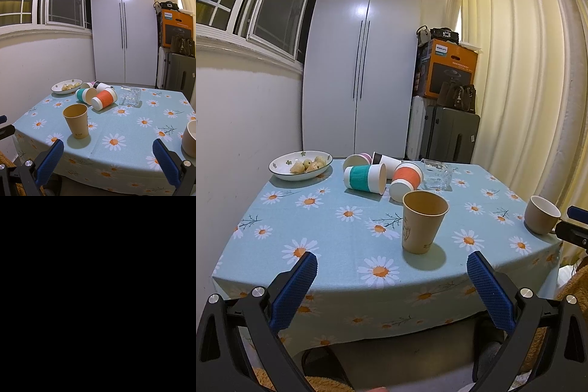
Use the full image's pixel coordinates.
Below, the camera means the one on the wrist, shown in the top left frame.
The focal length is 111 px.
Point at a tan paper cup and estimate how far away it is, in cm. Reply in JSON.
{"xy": [77, 123], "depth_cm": 27.9}
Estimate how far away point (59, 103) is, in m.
0.524
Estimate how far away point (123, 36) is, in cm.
137.0
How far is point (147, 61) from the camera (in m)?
1.476
